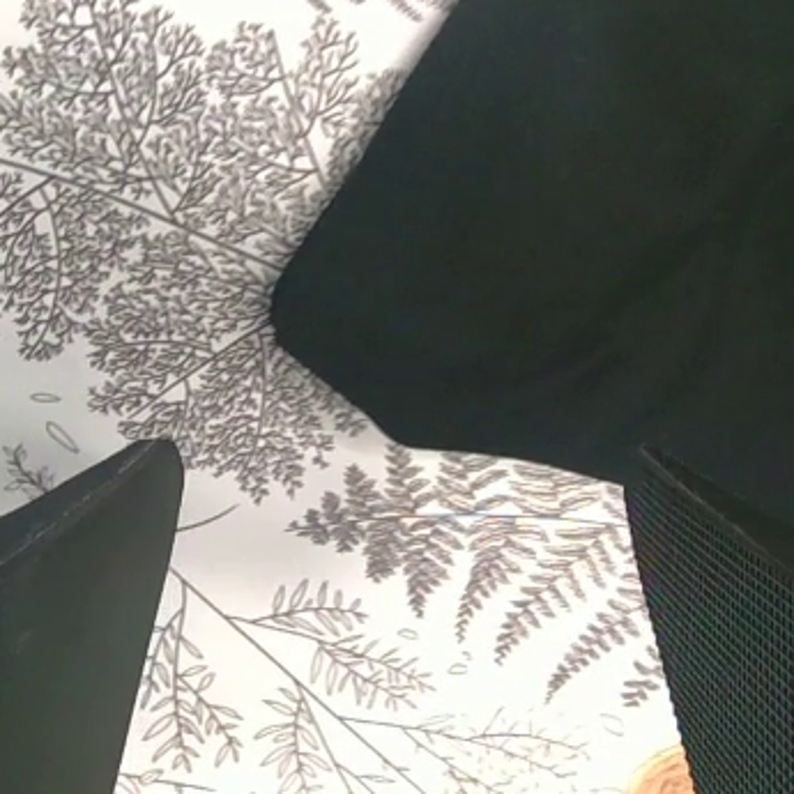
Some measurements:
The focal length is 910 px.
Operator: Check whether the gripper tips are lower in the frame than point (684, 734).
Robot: no
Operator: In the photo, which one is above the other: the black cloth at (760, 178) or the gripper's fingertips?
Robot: the black cloth at (760, 178)
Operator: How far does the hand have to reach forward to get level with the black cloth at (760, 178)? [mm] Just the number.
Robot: 81
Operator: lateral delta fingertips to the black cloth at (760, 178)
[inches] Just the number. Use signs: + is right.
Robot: 3
